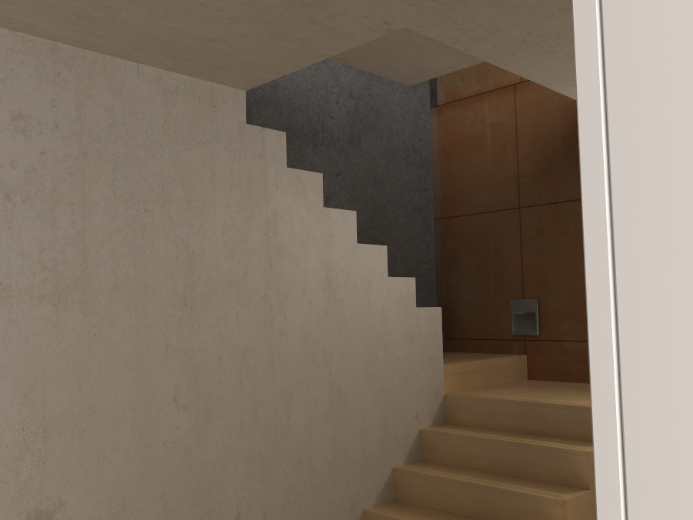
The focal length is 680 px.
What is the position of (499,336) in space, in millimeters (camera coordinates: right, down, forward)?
(1149, 574, 5127)

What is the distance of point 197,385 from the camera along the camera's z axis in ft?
9.82

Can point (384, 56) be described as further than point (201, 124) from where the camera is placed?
Yes

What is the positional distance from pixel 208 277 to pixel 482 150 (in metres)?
2.94

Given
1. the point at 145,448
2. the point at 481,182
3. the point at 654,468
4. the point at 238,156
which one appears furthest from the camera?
the point at 481,182

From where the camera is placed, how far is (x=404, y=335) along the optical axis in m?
4.01

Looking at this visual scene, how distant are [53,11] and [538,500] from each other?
2909mm

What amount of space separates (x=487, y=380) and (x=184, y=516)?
2.36 m

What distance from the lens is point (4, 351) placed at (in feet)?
8.00

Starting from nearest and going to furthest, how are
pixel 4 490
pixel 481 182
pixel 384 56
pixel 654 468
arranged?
1. pixel 654 468
2. pixel 4 490
3. pixel 384 56
4. pixel 481 182

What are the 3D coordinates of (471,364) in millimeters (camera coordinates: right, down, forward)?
(815, 682, 4465)

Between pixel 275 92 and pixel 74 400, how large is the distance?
8.40 feet

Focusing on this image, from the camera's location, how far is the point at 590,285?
482 mm

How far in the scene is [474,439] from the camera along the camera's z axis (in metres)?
3.78

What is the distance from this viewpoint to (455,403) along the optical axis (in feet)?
13.7

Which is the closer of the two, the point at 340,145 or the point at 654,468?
the point at 654,468

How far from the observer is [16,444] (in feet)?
8.02

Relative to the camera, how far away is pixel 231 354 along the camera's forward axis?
10.3 feet

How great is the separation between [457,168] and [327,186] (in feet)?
4.10

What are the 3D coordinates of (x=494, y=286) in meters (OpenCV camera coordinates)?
(1.12, 0.20, 5.17)

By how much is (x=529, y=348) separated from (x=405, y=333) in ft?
4.48

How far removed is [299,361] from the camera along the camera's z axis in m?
3.42

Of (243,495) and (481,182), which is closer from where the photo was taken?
(243,495)
